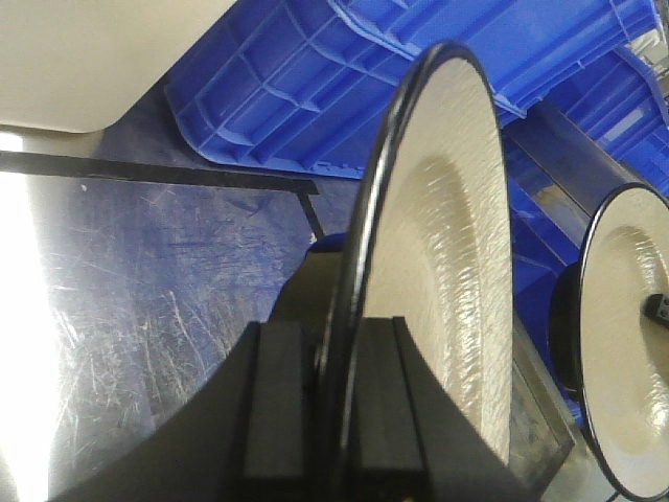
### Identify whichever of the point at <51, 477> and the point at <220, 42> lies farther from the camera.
point at <220, 42>

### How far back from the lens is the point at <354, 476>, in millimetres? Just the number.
72

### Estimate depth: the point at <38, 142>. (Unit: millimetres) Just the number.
326

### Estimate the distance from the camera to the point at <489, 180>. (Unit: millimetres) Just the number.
224

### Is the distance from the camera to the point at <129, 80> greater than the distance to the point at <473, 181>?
Yes

